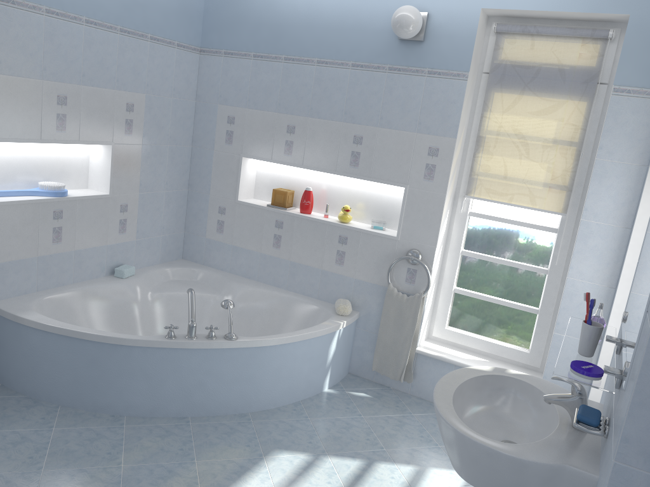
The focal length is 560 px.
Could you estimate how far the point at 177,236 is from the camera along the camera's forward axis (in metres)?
4.33

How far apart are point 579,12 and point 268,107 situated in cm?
199

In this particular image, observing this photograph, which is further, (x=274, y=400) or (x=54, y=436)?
(x=274, y=400)

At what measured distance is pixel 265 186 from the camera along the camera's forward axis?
13.8ft

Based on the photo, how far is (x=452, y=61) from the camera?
329 centimetres

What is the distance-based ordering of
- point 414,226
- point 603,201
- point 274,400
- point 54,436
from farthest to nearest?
point 414,226 > point 274,400 > point 603,201 > point 54,436

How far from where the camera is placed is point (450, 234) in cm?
364

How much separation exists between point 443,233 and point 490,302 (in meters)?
0.53

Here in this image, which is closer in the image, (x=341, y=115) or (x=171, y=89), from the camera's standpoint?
(x=341, y=115)

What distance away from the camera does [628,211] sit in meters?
2.97

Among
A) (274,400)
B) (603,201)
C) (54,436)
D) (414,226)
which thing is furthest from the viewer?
(414,226)

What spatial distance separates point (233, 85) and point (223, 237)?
3.63 ft

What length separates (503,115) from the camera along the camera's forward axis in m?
3.36

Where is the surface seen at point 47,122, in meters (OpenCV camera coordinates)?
(-1.55, -0.68, 3.15)

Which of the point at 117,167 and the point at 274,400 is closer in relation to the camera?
the point at 274,400

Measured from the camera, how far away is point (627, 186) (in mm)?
2958

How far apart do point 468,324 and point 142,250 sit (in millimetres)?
2317

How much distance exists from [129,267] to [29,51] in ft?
4.86

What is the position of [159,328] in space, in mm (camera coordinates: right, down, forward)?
(-1129, 581, 3830)

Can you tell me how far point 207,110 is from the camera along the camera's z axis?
414cm

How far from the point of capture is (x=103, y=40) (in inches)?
132

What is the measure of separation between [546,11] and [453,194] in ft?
3.76

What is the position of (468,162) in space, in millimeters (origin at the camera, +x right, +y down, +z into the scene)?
(895, -508, 3504)
